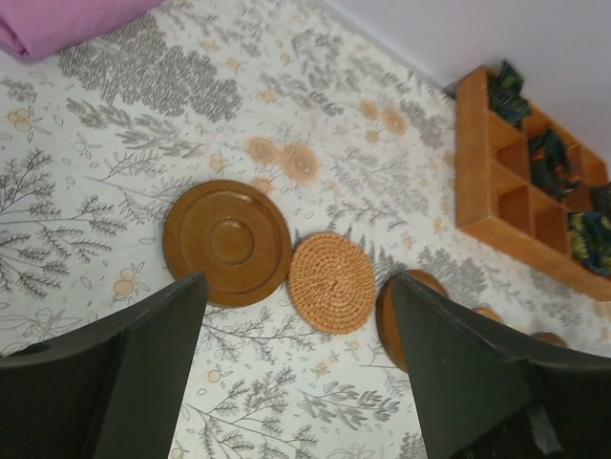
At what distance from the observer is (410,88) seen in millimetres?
518

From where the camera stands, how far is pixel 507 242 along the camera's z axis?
1.585 ft

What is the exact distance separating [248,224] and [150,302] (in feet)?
0.70

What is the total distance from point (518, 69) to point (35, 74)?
0.59 meters

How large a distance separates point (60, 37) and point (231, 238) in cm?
19.7

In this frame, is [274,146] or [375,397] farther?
[274,146]

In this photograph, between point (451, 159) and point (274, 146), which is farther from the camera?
point (451, 159)

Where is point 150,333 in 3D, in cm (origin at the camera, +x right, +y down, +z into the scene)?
(-4.1, 2.6, 9.6)

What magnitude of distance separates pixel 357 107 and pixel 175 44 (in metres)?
0.21

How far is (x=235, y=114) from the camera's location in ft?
1.17

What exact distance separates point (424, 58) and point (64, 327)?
1.801 ft

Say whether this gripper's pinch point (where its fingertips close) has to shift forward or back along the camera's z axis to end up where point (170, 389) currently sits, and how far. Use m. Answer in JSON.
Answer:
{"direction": "back", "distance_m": 0.039}

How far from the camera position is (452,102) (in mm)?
562

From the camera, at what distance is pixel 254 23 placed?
0.41 meters

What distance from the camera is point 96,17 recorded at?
0.29 metres

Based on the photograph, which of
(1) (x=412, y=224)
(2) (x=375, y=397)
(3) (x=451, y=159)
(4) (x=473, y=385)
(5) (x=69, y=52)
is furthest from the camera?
(3) (x=451, y=159)

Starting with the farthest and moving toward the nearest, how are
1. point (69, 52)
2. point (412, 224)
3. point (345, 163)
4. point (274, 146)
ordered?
1. point (412, 224)
2. point (345, 163)
3. point (274, 146)
4. point (69, 52)

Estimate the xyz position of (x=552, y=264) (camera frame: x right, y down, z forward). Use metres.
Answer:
(0.344, 0.042, 0.518)

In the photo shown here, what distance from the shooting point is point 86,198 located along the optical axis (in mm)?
270

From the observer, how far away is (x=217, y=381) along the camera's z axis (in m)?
0.28

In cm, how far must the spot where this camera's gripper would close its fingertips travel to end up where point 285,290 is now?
18.4

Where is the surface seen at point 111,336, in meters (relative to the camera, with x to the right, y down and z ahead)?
(-0.045, 0.023, 0.084)

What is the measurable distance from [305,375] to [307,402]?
21 millimetres

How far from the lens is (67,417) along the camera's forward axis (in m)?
0.06

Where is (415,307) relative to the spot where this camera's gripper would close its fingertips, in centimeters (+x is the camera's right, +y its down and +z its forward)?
(3.9, 0.5, -2.7)

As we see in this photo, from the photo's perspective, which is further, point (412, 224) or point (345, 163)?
point (412, 224)

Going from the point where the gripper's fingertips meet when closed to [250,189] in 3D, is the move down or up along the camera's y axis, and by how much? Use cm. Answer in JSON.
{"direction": "up", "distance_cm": 5.8}
